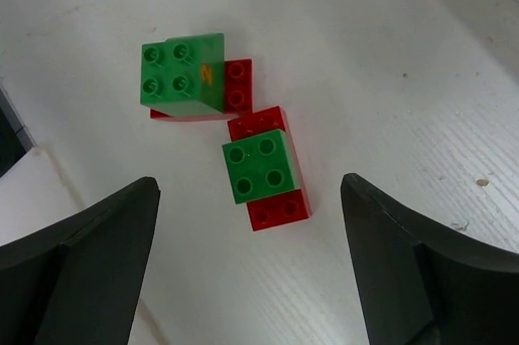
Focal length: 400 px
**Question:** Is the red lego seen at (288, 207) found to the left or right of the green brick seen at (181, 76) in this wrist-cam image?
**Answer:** right

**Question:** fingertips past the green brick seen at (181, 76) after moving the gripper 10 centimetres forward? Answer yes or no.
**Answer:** yes

